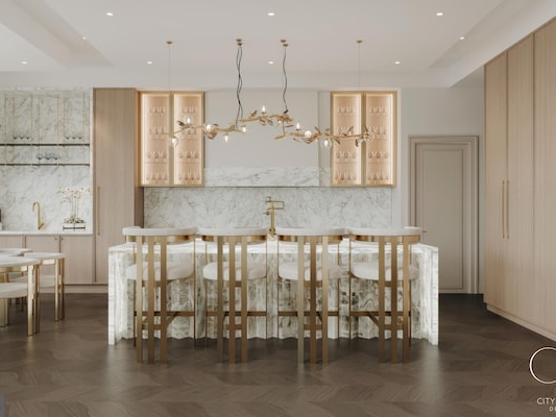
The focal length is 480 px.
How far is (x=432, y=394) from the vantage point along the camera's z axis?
3.10m

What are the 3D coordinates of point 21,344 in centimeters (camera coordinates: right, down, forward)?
(-227, 121, 423)

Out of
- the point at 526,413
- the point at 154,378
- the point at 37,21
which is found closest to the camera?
the point at 526,413

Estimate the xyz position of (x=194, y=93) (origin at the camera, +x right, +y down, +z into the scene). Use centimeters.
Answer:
(-124, -171, 712)

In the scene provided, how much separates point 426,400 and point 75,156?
618cm

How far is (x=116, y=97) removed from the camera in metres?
6.84

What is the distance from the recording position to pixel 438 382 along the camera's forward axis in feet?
10.9

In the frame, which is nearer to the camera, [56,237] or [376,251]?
[376,251]

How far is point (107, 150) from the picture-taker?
680cm

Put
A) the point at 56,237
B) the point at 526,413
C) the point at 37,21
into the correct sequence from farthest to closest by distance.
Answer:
the point at 56,237
the point at 37,21
the point at 526,413

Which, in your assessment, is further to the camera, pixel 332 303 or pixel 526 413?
pixel 332 303

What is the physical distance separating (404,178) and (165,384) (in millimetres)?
4732

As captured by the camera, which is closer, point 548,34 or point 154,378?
point 154,378

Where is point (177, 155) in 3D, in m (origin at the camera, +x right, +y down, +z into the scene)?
(-1.49, -0.78, 7.12)

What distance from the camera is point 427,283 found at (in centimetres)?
437

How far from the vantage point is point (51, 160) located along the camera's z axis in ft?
23.6

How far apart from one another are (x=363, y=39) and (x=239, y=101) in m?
2.17

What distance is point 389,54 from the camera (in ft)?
20.0

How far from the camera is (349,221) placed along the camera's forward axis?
7.30 metres

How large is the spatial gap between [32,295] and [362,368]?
317 cm

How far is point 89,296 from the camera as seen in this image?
6.60m

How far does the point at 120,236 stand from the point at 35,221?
5.10 ft

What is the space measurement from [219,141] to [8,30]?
9.88 ft
